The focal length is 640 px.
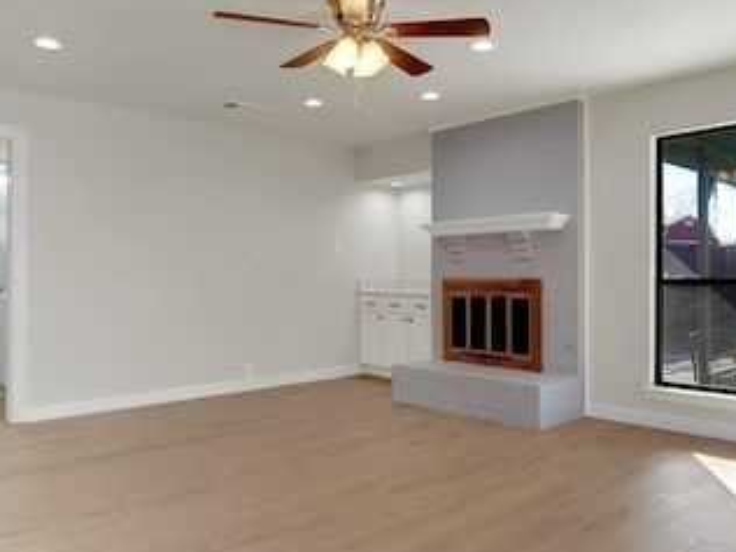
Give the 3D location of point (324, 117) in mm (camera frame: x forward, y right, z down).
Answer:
(5782, -355, -1421)

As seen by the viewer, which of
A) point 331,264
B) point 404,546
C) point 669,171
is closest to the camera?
point 404,546

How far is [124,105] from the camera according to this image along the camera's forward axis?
5568 millimetres

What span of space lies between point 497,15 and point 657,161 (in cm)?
203

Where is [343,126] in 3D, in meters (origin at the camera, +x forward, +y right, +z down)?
(6.13, -0.20, -1.42)

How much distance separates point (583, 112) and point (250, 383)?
396 centimetres

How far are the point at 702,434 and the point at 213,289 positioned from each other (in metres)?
4.33

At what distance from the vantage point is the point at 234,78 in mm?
4645

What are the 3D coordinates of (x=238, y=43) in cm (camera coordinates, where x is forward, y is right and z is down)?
(391, -75, -140)

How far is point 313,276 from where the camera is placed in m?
6.94

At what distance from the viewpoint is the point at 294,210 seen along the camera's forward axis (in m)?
6.78

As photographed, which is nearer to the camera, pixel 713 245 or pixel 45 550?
pixel 45 550

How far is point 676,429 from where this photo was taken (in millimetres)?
4423

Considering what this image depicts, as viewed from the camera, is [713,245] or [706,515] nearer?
[706,515]

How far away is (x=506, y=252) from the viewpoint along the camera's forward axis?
217 inches

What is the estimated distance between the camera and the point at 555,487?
3.32m

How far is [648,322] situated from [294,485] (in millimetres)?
2811

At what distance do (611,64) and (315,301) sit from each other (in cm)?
394

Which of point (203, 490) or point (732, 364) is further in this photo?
point (732, 364)

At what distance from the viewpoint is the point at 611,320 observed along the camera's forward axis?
4.85 metres

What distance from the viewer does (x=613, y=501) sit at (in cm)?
308

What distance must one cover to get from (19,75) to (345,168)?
3284 millimetres

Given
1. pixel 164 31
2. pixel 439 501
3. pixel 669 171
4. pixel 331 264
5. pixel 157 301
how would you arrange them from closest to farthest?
pixel 439 501
pixel 164 31
pixel 669 171
pixel 157 301
pixel 331 264
